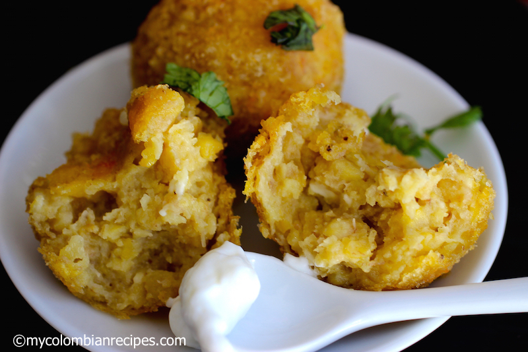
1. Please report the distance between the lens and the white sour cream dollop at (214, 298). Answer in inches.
5.6in
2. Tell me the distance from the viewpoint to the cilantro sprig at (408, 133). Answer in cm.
21.9cm
